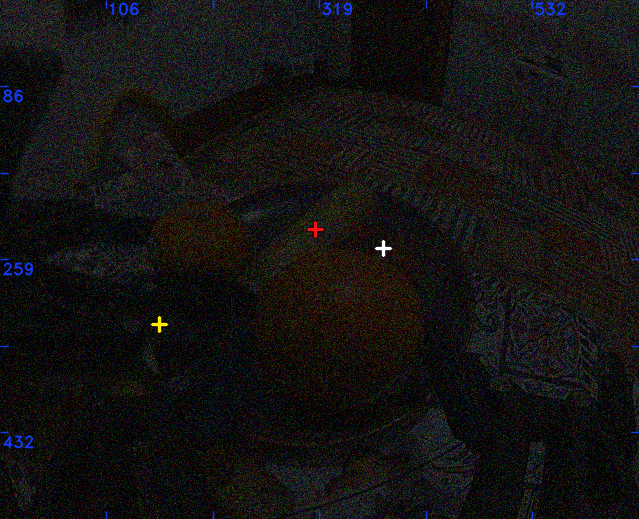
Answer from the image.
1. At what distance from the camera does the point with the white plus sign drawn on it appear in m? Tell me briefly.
0.144 meters.
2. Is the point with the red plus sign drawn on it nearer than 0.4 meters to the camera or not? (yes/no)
yes
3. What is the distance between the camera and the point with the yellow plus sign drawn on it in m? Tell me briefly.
Maybe 0.151 meters.
